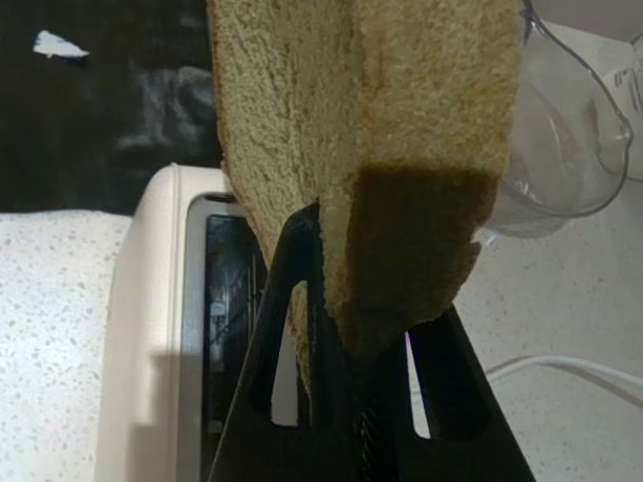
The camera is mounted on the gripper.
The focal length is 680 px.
Input: Determine the additional camera distance of the spot at x=569, y=371 over the spot at x=155, y=420. Reply in plain English.
Output: Close to 306 millimetres.
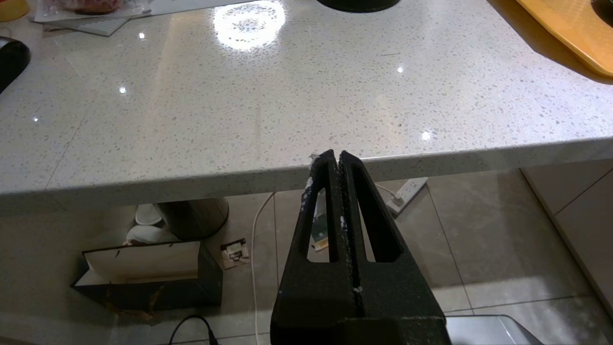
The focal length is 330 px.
Input: Determine the additional camera distance of the spot at x=483, y=235 over the spot at x=530, y=103. Reply in plain English.
Output: Close to 819 millimetres.
